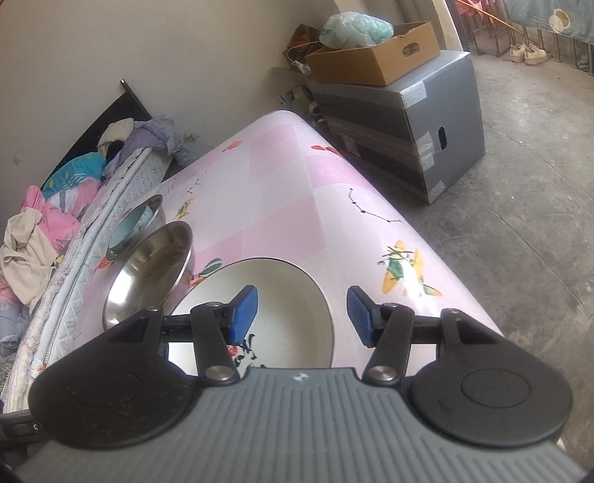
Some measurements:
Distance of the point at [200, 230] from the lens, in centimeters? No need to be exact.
41 cm
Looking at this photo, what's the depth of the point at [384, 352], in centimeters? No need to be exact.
6 cm
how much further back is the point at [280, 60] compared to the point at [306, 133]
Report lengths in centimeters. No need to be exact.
117 cm
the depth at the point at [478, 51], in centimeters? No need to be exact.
150 cm
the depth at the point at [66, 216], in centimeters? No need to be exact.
98 cm
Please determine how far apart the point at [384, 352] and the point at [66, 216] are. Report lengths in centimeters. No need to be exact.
147 cm
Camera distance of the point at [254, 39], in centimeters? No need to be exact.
156 cm
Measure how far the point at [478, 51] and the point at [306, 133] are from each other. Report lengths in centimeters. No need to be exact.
207 cm
